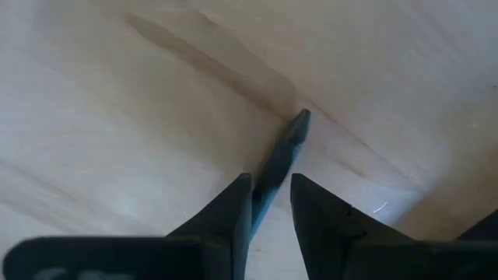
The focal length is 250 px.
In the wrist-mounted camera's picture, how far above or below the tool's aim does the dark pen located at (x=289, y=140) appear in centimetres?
A correction of 1.9 cm up.
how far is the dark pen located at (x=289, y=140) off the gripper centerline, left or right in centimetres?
Roughly 0.7 cm to the right.
